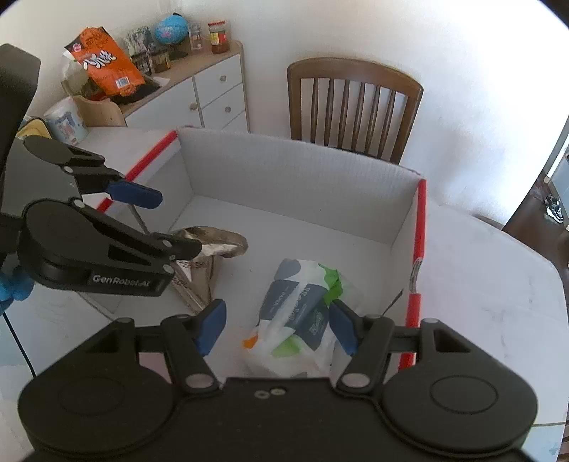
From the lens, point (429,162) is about 35.0 inches away.
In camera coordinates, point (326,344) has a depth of 7.5 inches.
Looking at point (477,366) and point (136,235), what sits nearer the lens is point (477,366).
